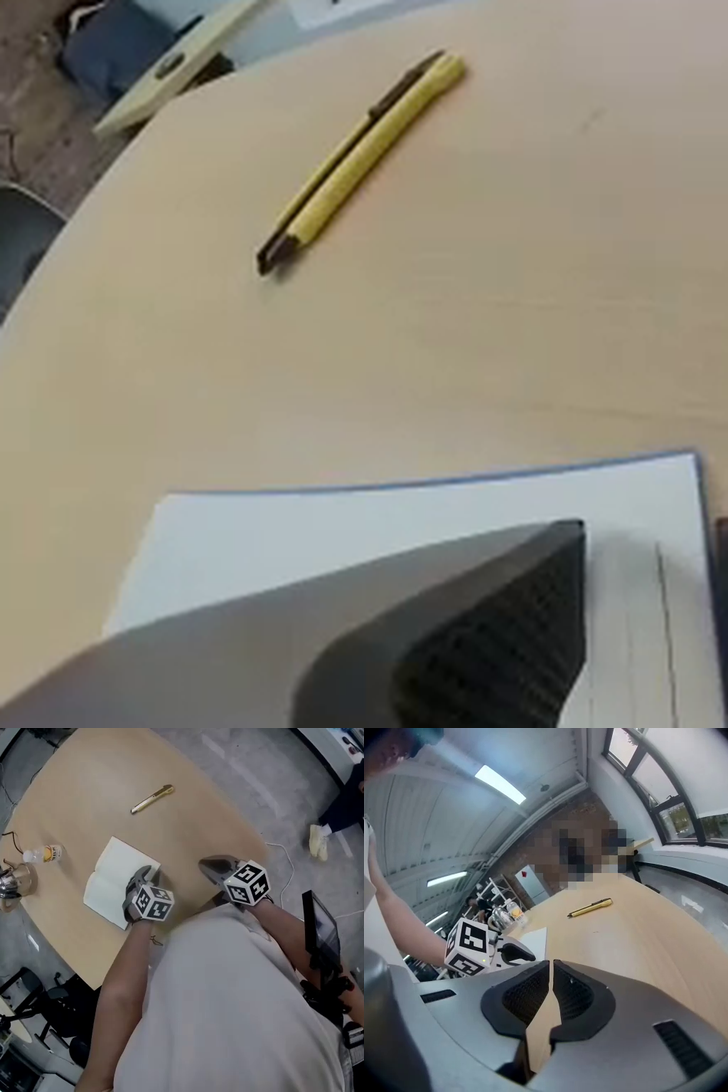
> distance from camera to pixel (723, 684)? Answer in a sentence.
From the lens, pixel (723, 684) is about 3 inches away.
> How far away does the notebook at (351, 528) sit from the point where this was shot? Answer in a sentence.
By my estimate, the notebook at (351, 528) is 6 inches from the camera.
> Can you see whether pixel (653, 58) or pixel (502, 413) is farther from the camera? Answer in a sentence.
Out of pixel (653, 58) and pixel (502, 413), the one further from the camera is pixel (653, 58).
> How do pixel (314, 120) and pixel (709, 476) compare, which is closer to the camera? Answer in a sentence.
Looking at pixel (314, 120) and pixel (709, 476), what sits nearer the lens is pixel (709, 476).
